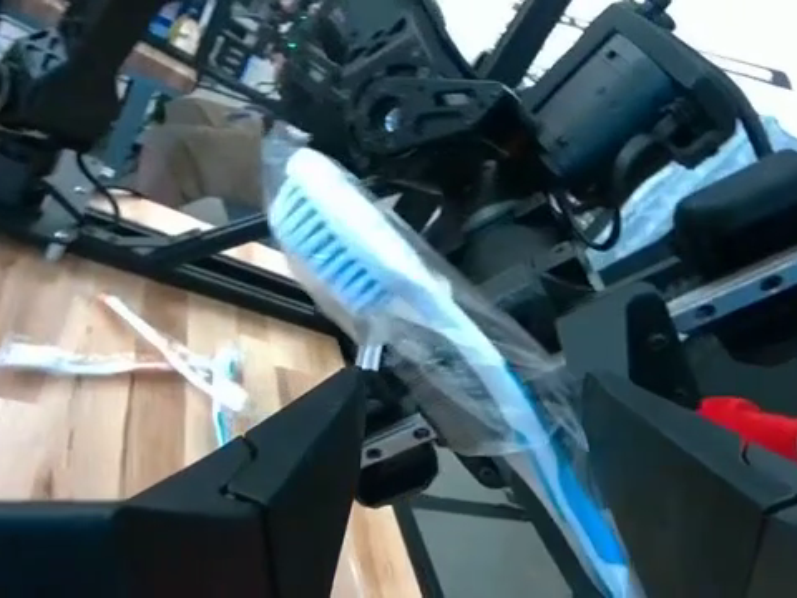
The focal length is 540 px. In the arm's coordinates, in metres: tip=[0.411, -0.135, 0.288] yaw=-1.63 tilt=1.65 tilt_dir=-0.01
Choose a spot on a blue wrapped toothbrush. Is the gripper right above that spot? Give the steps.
Blue wrapped toothbrush: pixel (420, 359)
Going straight down, the gripper lands at: (467, 406)
Offset right in the image ≈ -0.015 m
Offset up in the image ≈ -0.006 m (as if seen from straight overhead; perspective puts the point's pixel above the landing spot)
Image right, in the arm's axes = (cos(yaw), sin(yaw)) = (cos(-1.63), sin(-1.63)) = (-0.059, -0.998)
Image up, in the arm's axes = (-sin(yaw), cos(yaw)) = (0.998, -0.059)
Move = offset right × image right + offset up × image up = -0.015 × (-0.059, -0.998) + (-0.006) × (0.998, -0.059) = (-0.005, 0.015) m
Goal = tip + move = (0.411, -0.135) + (-0.005, 0.015) = (0.406, -0.120) m
Length of the move = √((-0.005)² + 0.015²) = 0.016 m
Lined up (within 0.02 m)? 0.016 < 0.02, so yes
